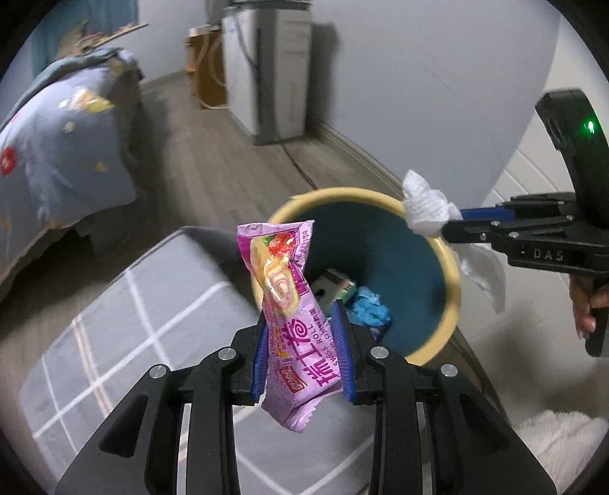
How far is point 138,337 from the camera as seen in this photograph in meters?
0.220

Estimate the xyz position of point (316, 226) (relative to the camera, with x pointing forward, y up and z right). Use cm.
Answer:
(35.0, 3.8, 1.7)

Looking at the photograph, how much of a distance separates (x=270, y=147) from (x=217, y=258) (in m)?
0.612

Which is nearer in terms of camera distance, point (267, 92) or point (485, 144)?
point (485, 144)

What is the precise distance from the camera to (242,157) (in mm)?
820

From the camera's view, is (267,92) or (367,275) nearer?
(367,275)

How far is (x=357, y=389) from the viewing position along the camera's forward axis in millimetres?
63

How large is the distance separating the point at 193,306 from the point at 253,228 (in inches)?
6.79

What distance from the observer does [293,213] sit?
302mm

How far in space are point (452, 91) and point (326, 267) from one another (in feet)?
1.705

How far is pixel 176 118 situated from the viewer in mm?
1076

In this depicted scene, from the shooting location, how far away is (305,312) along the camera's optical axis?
111 mm

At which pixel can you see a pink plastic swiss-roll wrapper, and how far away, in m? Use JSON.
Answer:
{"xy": [283, 304], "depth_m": 0.112}

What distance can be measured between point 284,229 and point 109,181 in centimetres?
52.7

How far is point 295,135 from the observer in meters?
0.918

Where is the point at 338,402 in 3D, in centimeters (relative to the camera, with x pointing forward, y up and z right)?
(20.0, -15.2, 3.4)

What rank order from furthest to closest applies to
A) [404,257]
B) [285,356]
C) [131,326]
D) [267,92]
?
[267,92], [404,257], [131,326], [285,356]

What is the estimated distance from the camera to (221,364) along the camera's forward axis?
2.72 inches
